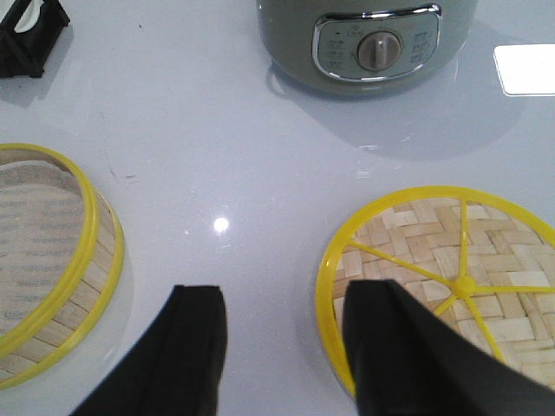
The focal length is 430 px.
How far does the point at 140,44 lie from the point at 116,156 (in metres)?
0.192

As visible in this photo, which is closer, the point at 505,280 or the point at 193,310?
the point at 193,310

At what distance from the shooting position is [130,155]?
1.578 feet

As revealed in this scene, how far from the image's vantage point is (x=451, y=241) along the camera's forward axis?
1.157 ft

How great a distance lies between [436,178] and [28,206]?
0.402 metres

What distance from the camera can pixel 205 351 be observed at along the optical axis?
83mm

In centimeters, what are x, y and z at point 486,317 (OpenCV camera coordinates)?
(15.4, 8.7, 31.4)

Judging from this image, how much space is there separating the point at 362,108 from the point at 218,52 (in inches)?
8.24

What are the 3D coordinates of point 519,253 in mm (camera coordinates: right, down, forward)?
(196, 44, 346)

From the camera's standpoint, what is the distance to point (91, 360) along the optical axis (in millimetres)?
364

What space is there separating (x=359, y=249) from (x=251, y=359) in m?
0.129

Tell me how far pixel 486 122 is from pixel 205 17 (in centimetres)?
39.4

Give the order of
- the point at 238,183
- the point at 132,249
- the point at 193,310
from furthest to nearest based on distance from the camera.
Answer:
1. the point at 238,183
2. the point at 132,249
3. the point at 193,310

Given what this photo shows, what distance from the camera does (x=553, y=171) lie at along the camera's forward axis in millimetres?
417

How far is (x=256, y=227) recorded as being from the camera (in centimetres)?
41.7

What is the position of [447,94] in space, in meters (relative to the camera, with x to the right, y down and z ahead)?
(0.194, -0.117, 0.483)

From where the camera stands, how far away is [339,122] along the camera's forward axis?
1.564 feet

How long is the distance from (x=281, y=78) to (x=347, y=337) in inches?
17.88

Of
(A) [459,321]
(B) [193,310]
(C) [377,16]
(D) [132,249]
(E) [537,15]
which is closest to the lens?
(B) [193,310]

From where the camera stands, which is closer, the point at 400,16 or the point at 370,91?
the point at 400,16

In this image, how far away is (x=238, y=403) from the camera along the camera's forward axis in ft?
1.100

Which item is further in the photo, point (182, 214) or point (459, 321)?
point (182, 214)

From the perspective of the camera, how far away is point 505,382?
69 millimetres
